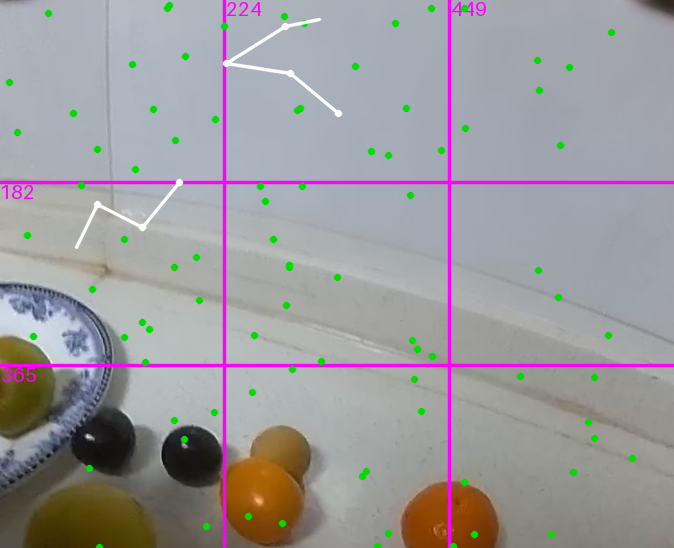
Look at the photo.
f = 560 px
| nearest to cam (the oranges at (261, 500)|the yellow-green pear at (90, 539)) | yellow-green pear |
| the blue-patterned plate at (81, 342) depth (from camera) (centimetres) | 30.2 |
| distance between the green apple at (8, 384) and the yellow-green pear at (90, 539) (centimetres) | 10.6 |
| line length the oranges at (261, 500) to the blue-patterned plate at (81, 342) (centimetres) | 16.5 |
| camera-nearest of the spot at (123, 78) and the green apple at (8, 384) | green apple at (8, 384) |
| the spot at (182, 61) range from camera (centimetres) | 33.8 |
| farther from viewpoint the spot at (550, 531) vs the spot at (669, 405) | spot at (669, 405) |
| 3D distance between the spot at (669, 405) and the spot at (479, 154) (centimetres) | 19.3 |
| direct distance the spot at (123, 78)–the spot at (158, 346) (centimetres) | 19.1 |
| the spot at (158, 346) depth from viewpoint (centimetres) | 32.7 |
